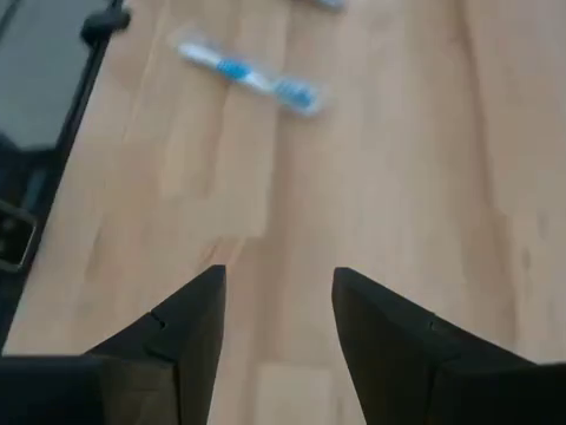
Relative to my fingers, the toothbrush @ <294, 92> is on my right.
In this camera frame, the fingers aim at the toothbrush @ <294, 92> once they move up.
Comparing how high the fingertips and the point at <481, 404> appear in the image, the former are higher.
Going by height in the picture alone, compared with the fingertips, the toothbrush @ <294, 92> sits higher.
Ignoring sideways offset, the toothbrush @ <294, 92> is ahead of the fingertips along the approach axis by 19.5 centimetres.
